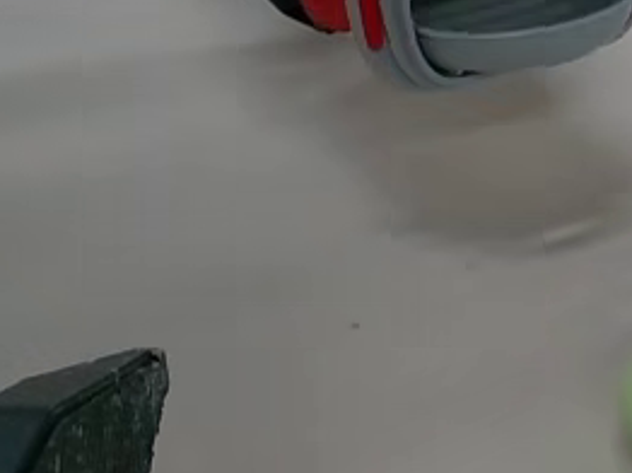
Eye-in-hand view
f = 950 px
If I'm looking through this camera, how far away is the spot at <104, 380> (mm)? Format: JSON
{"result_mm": 88}

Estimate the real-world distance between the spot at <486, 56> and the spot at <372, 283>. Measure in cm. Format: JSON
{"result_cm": 5.5}

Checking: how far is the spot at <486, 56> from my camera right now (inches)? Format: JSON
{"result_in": 8.2}

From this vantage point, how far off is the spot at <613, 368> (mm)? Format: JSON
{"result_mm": 179}

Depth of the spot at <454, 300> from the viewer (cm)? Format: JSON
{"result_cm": 20.2}

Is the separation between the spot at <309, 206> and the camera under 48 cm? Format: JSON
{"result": true}

